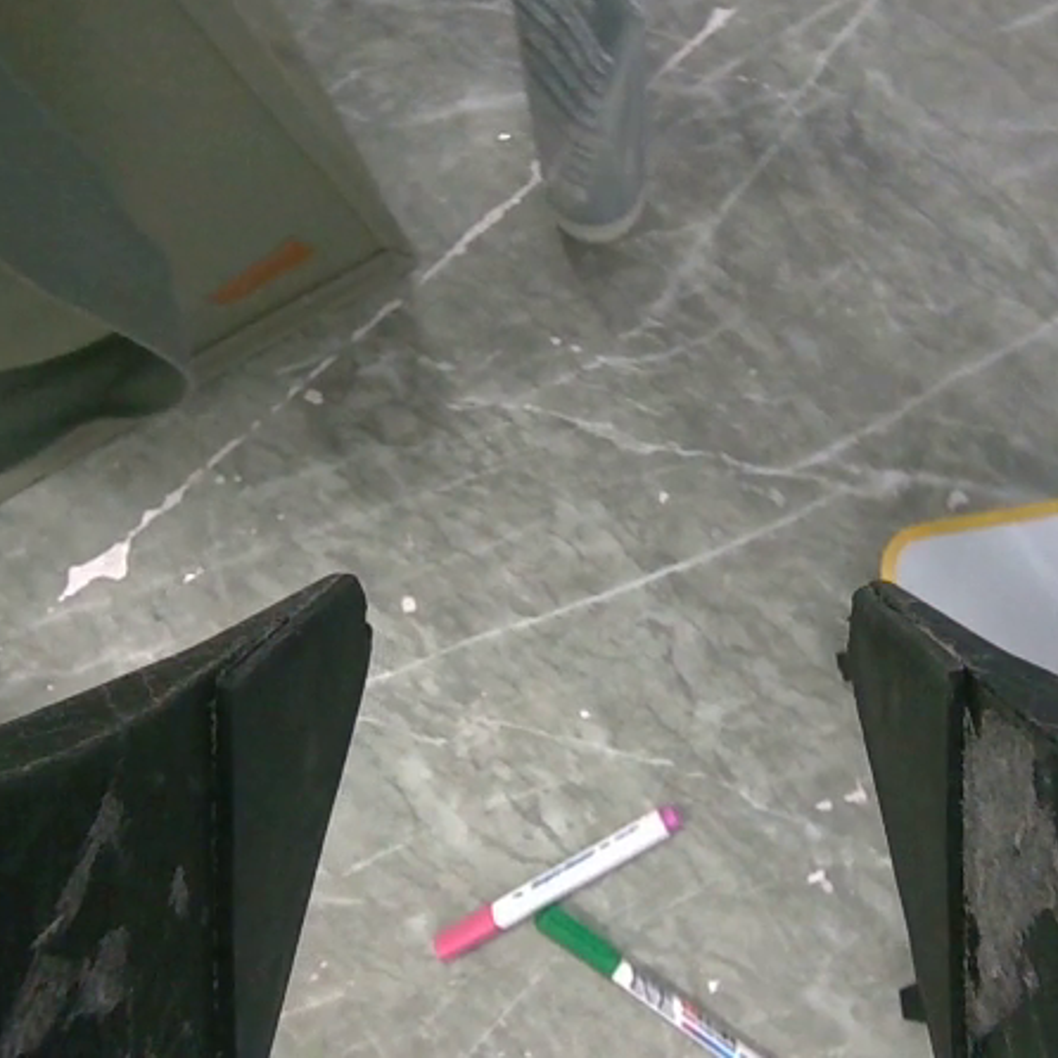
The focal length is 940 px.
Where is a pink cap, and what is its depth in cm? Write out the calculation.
Pixel: (470, 928)
Endpoints: (435, 953), (492, 919)
Size in pixels = sqrt((492 - 435)^2 + (953 - 919)^2) = 66 px
Actual size ≈ 2.9 cm
Distance = focal length * actual size / size in pixels = 940 * 2.9 / 66 = 41.3 cm
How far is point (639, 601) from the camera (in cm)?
44.3
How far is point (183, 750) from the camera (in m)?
0.084
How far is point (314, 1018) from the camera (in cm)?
41.8
